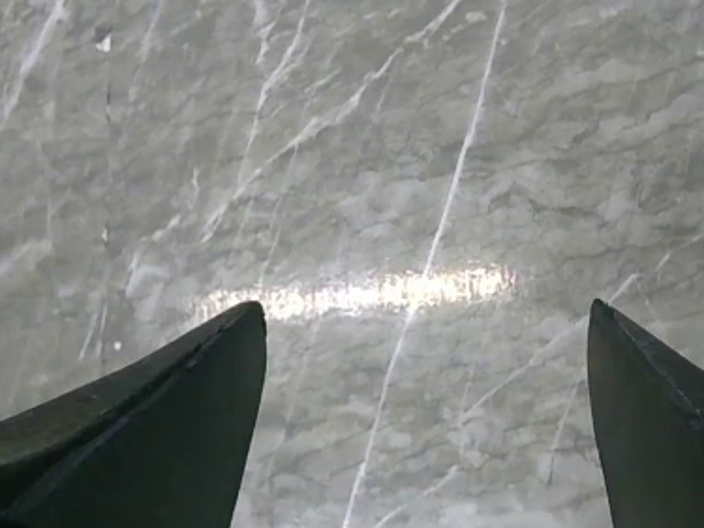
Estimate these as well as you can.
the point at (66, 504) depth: 8 centimetres.
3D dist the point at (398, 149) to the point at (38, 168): 20 centimetres.
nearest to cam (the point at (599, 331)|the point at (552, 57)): The point at (599, 331).
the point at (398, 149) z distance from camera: 33 centimetres.
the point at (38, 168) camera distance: 41 centimetres.
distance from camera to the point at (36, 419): 10 centimetres.
